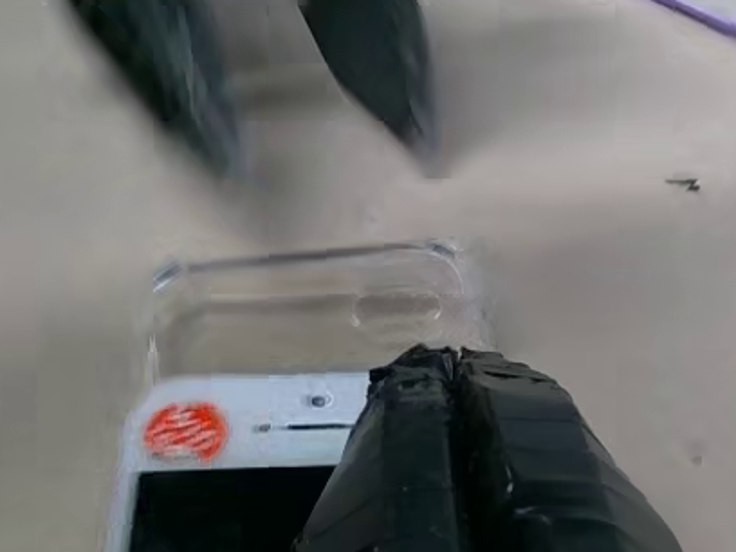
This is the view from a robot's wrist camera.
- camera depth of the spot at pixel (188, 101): 12 centimeters.
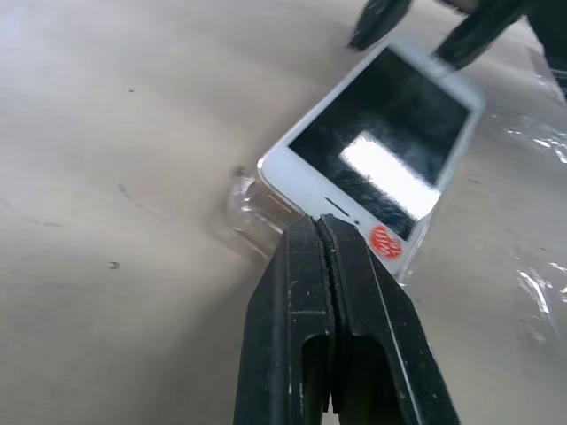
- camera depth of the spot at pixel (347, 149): 12 centimeters.
